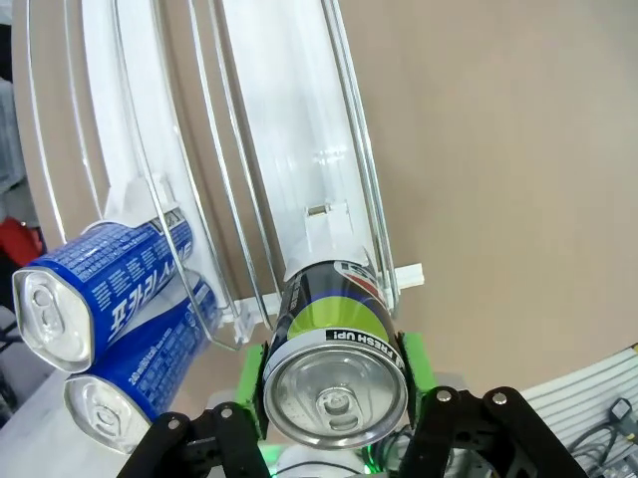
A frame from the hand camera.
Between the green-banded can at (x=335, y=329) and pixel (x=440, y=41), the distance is 8.4 inches.
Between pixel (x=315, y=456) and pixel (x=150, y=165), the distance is 16.8 inches.
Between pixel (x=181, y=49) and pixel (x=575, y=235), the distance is 13.6 inches.
